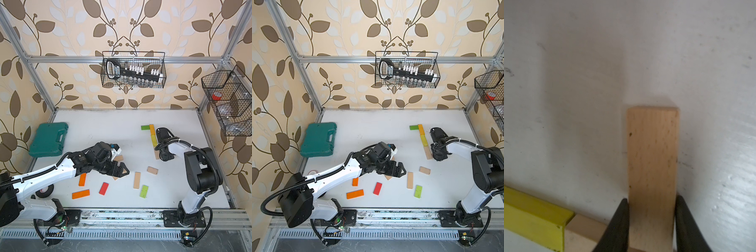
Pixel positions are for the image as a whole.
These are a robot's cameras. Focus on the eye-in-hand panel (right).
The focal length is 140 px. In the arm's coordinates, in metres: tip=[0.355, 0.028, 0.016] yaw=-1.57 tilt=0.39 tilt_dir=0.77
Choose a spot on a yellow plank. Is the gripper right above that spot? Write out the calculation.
Yellow plank: pixel (525, 215)
Going straight down, the gripper lands at: (649, 204)
Gap right in the picture ≈ -0.099 m
Gap up in the picture ≈ -0.022 m
Picture right, in the arm's axes = (cos(yaw), sin(yaw)) = (cos(-1.57), sin(-1.57)) = (0.001, -1.000)
Picture up, in the arm's axes = (-sin(yaw), cos(yaw)) = (1.000, 0.001)
Move = gap right × picture right + gap up × picture up = -0.099 × (0.001, -1.000) + (-0.022) × (1.000, 0.001) = (-0.022, 0.099) m
Goal = tip + move = (0.355, 0.028) + (-0.022, 0.099) = (0.333, 0.127) m
Length of the move = √((-0.022)² + 0.099²) = 0.101 m
Lined up (within 0.02 m)? 0.101 ≥ 0.02, so no
